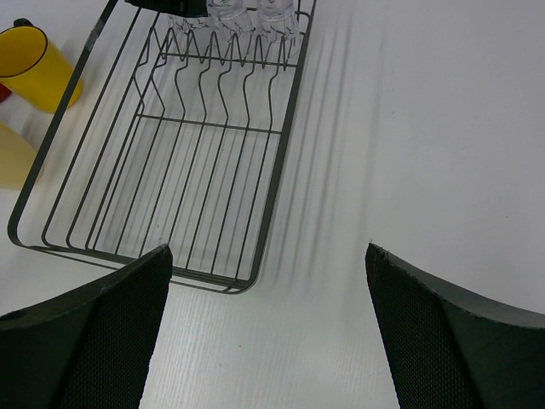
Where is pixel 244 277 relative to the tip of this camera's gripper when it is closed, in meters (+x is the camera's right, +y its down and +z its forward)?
(-0.029, 0.064, 0.241)

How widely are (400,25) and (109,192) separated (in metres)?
0.485

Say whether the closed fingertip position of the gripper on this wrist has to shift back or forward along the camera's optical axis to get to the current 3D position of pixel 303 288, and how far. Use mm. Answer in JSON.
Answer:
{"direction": "forward", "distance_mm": 232}

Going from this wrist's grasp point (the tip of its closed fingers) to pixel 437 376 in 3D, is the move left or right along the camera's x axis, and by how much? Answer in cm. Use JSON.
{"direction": "right", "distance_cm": 4.4}

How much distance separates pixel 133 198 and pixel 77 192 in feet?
0.284

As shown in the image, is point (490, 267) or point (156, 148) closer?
point (490, 267)

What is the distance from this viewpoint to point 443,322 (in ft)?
0.265

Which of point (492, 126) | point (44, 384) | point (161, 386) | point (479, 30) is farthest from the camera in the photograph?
point (479, 30)

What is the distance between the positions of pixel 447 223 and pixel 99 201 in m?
0.441

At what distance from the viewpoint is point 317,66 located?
18.99 inches

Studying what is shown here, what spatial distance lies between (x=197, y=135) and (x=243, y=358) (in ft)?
0.944

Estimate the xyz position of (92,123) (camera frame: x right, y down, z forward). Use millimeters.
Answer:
(-262, -121, 485)

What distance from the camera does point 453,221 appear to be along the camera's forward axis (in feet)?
1.281

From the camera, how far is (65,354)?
7.2 cm

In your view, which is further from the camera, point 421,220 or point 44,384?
point 421,220

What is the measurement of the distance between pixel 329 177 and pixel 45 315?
37.5cm

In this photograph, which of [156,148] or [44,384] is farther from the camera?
[156,148]

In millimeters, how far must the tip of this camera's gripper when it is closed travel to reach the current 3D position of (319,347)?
255

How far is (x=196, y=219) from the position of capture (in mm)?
418

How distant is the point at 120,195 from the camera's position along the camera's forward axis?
44.0 centimetres

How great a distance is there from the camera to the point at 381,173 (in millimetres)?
419

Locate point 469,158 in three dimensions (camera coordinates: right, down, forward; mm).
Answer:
(250, -58, 414)

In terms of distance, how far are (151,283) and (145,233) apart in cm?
31.7

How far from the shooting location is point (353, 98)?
0.459 metres

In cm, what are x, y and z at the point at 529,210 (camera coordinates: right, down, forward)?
(30.4, 0.7, 38.7)

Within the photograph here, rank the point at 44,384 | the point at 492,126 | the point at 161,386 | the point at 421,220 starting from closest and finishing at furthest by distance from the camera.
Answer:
the point at 44,384 → the point at 161,386 → the point at 421,220 → the point at 492,126

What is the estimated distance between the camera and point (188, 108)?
474 millimetres
